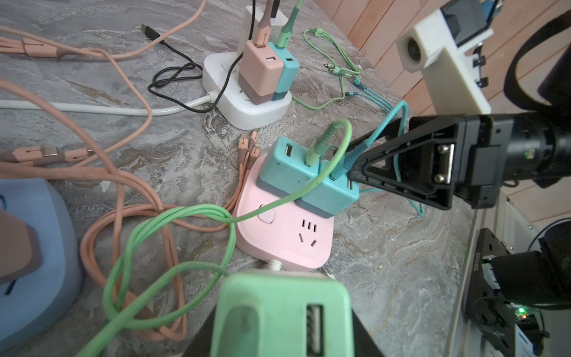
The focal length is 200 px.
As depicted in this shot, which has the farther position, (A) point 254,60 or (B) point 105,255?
(A) point 254,60

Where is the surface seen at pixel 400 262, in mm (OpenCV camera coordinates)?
(156, 97, 262)

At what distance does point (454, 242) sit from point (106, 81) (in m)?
0.52

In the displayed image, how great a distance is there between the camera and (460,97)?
0.532 feet

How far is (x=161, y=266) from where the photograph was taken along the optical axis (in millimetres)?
158

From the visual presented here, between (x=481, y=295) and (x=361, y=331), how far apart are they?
13.71 inches

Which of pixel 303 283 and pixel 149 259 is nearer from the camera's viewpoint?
pixel 303 283

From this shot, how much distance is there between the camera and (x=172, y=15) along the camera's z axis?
29.8cm

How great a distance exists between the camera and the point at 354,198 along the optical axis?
170 mm

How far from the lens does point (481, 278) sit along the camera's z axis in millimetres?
298

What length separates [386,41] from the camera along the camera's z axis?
0.56m

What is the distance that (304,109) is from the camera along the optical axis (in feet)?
1.07

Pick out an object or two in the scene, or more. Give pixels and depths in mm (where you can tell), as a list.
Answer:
- green plug [278,315]: 59 mm
- pink socket [287,238]: 178 mm
- green cable [172,216]

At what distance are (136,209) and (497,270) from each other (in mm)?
467

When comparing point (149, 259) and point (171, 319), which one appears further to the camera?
point (149, 259)

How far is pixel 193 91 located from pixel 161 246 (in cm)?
17.7

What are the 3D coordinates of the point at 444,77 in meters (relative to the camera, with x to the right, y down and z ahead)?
(0.135, -0.081, 0.165)

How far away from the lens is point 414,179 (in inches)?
7.12
